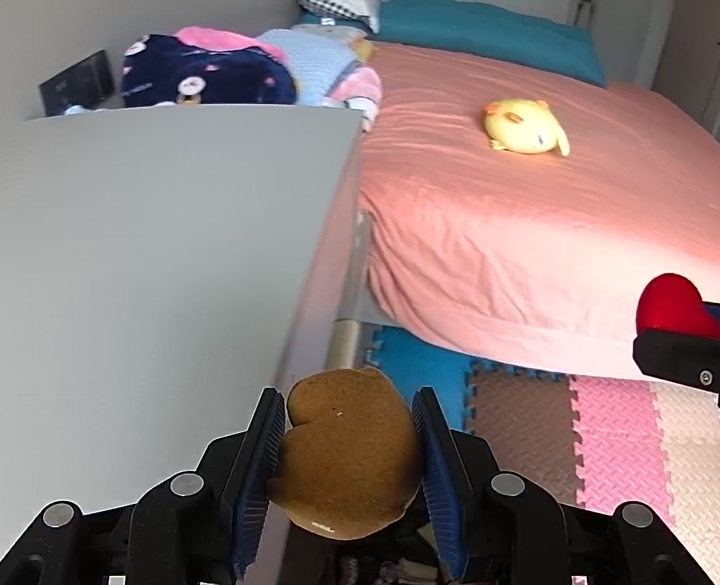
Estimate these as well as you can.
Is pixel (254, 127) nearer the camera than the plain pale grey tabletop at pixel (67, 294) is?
Nope
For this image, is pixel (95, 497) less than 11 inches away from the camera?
Yep
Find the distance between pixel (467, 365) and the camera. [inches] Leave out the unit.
43.1
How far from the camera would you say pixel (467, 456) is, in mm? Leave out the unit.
86
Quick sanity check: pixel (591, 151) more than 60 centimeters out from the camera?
Yep
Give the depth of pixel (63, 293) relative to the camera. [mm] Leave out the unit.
224
